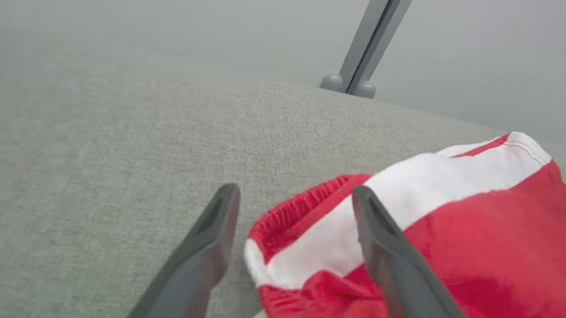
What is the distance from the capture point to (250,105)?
0.240m

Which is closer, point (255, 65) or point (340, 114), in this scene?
point (340, 114)

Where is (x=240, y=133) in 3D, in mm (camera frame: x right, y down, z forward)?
(-29, -17, 210)

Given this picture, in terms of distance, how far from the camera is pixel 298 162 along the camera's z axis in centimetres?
19.9

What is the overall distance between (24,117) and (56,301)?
0.399ft

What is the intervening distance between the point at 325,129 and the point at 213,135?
8.7cm

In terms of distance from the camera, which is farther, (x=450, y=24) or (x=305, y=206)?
(x=450, y=24)

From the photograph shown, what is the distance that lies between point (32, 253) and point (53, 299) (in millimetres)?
24

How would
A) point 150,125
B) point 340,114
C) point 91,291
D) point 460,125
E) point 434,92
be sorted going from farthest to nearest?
point 434,92, point 460,125, point 340,114, point 150,125, point 91,291

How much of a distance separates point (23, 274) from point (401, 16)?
0.570 meters

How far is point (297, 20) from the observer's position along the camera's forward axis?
515 millimetres

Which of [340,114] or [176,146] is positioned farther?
[340,114]

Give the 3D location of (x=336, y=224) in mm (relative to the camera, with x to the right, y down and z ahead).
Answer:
(24, 30, 134)

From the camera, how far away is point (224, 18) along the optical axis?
1.693 feet

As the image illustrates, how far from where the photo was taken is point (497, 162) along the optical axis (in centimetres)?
23.9

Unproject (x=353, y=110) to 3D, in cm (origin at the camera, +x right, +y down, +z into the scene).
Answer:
(6.6, -4.5, 27.8)

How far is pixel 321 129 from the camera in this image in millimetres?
236

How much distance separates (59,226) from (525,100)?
0.795 metres

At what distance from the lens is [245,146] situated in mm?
201

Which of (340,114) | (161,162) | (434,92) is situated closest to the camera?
(161,162)

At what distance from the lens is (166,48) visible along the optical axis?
1.823 feet

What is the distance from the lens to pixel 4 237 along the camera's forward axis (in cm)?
12.9

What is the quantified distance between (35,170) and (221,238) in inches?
5.23
